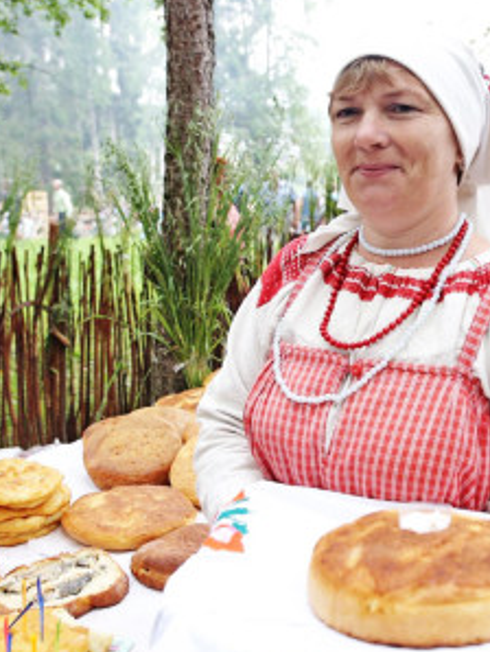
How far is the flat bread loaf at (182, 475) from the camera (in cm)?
274.0
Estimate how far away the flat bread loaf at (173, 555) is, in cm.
205.7
